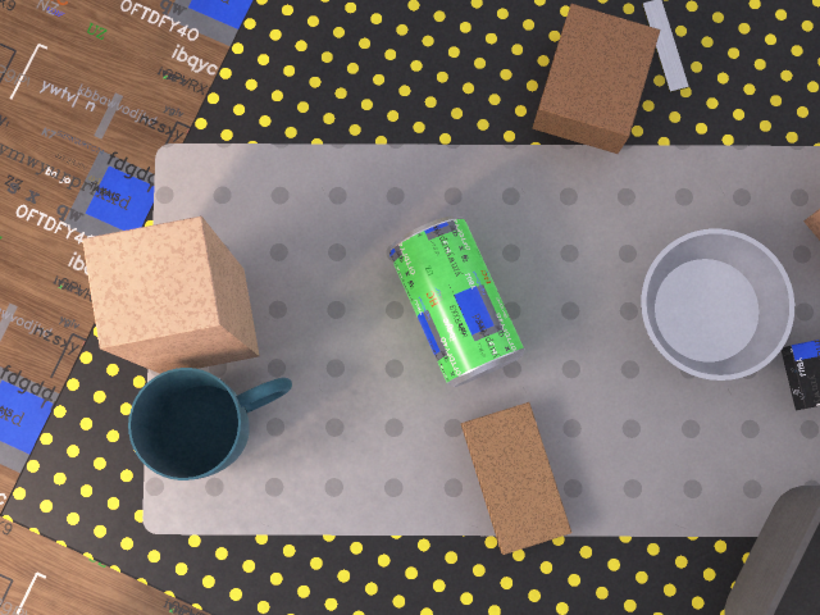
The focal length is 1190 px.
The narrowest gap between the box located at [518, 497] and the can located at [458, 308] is 3 centimetres.
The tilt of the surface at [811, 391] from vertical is 90°.
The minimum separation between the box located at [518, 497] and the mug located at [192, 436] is 14 centimetres.
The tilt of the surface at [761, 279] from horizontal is 65°.
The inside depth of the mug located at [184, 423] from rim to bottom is 8 centimetres.
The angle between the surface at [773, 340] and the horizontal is 71°.
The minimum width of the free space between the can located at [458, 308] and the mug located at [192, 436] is 11 centimetres.
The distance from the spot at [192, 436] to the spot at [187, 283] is 22 centimetres.
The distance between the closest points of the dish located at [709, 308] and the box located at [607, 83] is 9 centimetres.
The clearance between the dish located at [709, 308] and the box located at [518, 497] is 11 centimetres.
